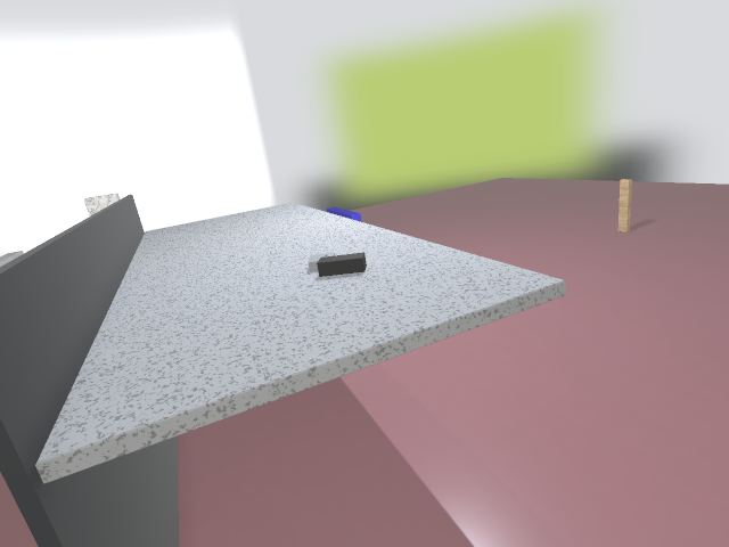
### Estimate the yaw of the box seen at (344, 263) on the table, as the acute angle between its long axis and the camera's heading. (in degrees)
82 degrees

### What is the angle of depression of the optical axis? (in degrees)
18 degrees

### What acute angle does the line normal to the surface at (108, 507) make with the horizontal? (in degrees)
0 degrees

